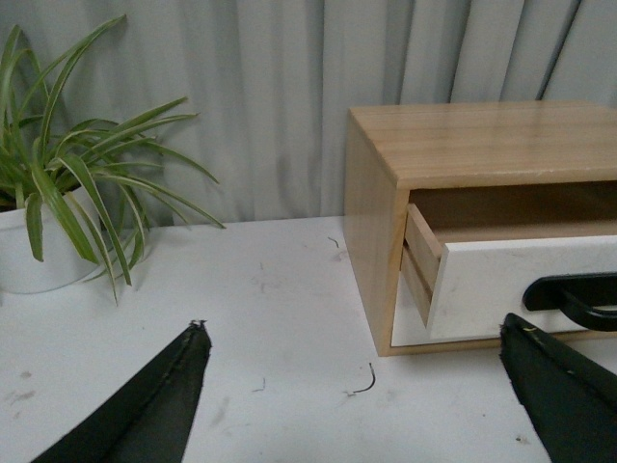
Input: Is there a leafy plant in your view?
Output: Yes, there is a plant with long, narrow green leaves on the left.
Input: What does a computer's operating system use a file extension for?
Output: Identifying the file's type
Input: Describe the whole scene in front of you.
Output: A small wooden cabinet with a partly open, white-fronted drawer and a black handle stands on a scuffed white surface. A green plant in a white pot sits to the left, and a pale grey curtain hangs behind. Two dark gripper fingers reach in from the bottom of the view.
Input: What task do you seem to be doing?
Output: Opening or closing a drawer.
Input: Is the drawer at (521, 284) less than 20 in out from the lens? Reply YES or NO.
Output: YES.
